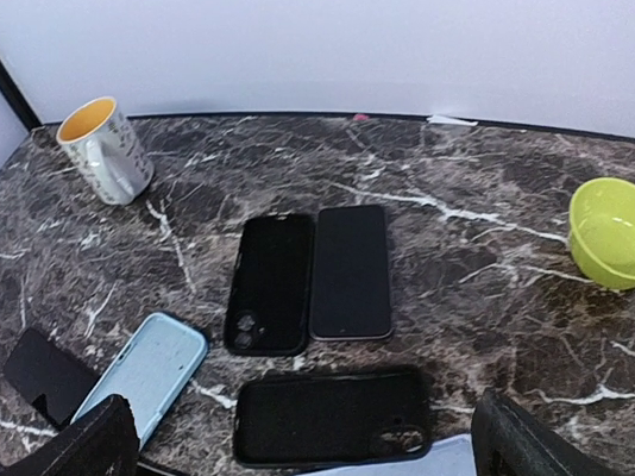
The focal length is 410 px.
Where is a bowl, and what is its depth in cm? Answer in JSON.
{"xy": [622, 242], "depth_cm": 31.3}
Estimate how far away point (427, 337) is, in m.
0.321
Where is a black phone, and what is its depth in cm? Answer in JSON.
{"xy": [269, 304], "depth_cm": 36.4}
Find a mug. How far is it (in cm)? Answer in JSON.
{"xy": [96, 137], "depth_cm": 41.8}
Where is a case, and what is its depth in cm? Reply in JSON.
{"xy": [165, 351], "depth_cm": 35.1}
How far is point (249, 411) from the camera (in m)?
0.301
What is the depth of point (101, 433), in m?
0.078
